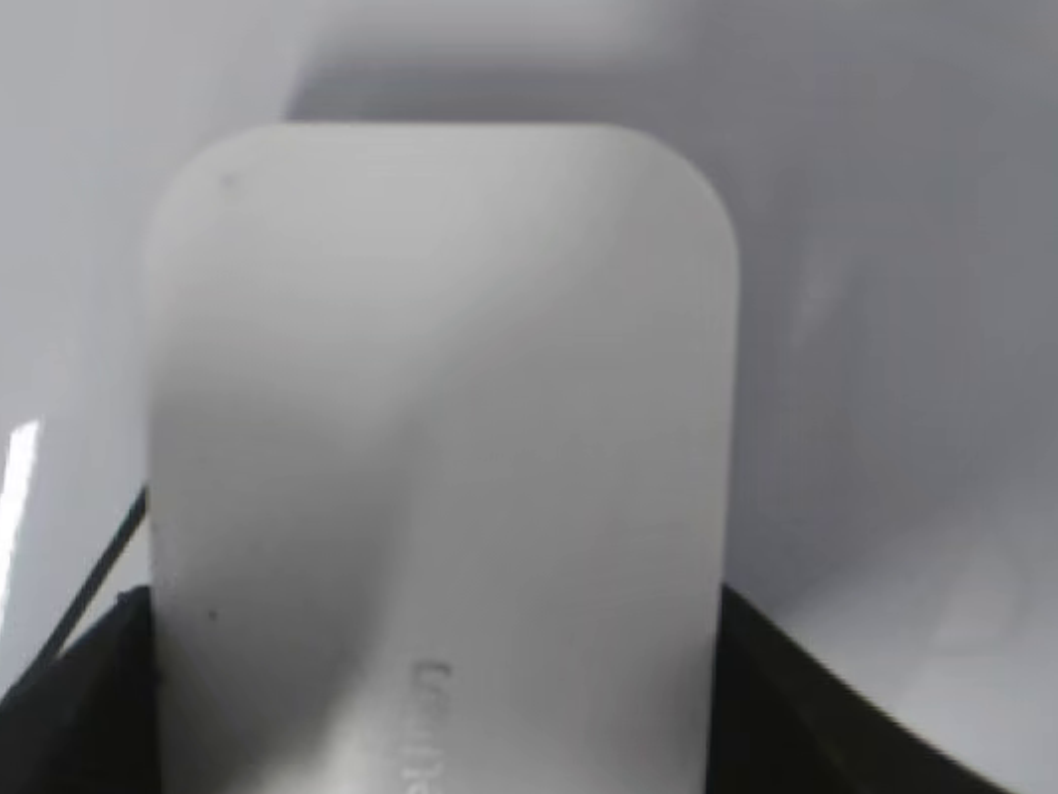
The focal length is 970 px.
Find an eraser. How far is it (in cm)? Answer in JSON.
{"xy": [442, 500], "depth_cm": 9.8}
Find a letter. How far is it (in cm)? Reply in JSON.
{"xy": [424, 791], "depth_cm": 10.4}
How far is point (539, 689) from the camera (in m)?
0.101
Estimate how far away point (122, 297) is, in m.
0.128
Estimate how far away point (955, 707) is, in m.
0.113
